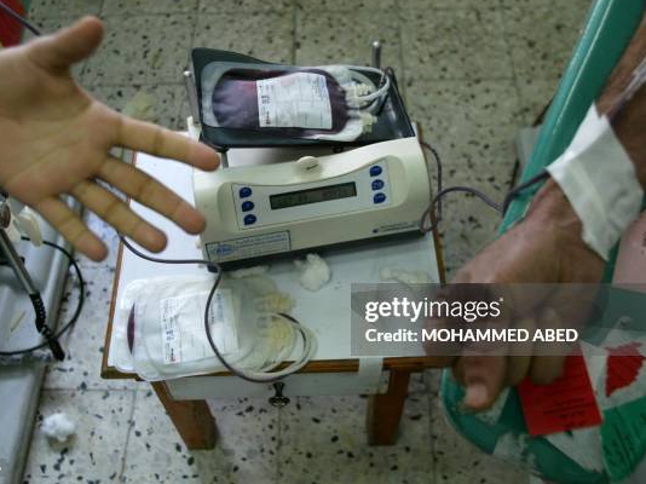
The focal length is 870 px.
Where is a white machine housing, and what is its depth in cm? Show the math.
Location: (312, 200)
Edge pixels: (208, 219), (428, 180)
Apparent span = √((428 - 208)² + (219 - 180)²) = 223 px
Actual span ≈ 23.7 cm
Distance from the camera = focal length · actual span / apparent span = 870 · 23.7 / 223 = 92.5 cm
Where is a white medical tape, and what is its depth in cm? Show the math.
Location: (599, 183)
Edge pixels: (590, 105), (607, 258)
Apparent span = √((607 - 590)² + (258 - 105)²) = 154 px
Actual span ≈ 14.1 cm
Distance from the camera = focal length · actual span / apparent span = 870 · 14.1 / 154 = 79.7 cm
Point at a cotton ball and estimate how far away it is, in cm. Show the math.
Location: (404, 276)
Edge pixels: (380, 272), (430, 278)
Apparent span = √((430 - 380)² + (278 - 272)²) = 50 px
Actual span ≈ 5.5 cm
Distance from the camera = focal length · actual span / apparent span = 870 · 5.5 / 50 = 95.7 cm
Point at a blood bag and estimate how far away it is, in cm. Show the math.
Location: (290, 98)
Edge pixels: (201, 96), (378, 103)
Apparent span = √((378 - 201)² + (103 - 96)²) = 177 px
Actual span ≈ 19.3 cm
Distance from the camera = focal length · actual span / apparent span = 870 · 19.3 / 177 = 94.9 cm
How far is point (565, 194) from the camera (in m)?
0.812
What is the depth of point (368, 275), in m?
0.974
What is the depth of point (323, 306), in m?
0.953
